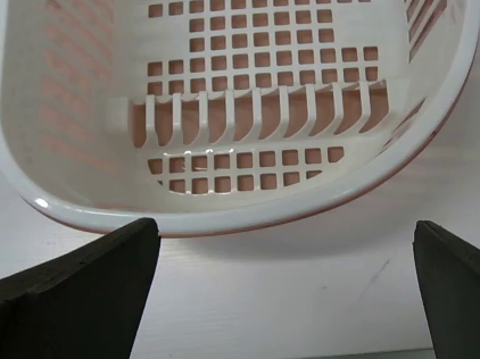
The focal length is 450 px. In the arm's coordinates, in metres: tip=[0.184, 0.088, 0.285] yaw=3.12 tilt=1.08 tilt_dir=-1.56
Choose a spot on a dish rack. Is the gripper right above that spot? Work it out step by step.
Dish rack: at (212, 68)
Going straight down, the gripper lands at: (315, 256)
Error right in the image ≈ -0.103 m
Error up in the image ≈ 0.184 m
Image right, in the arm's axes = (cos(yaw), sin(yaw)) = (cos(3.12), sin(3.12)) = (-1.000, 0.022)
Image up, in the arm's axes = (-sin(yaw), cos(yaw)) = (-0.022, -1.000)
Move = error right * image right + error up * image up = -0.103 * (-1.000, 0.022) + 0.184 * (-0.022, -1.000) = (0.099, -0.186) m
Goal = tip + move = (0.184, 0.088) + (0.099, -0.186) = (0.283, -0.098) m
Distance to move = sqrt(0.099^2 + (-0.186)^2) = 0.211 m
Lined up (within 0.02 m)? 0.211 >= 0.02, so no
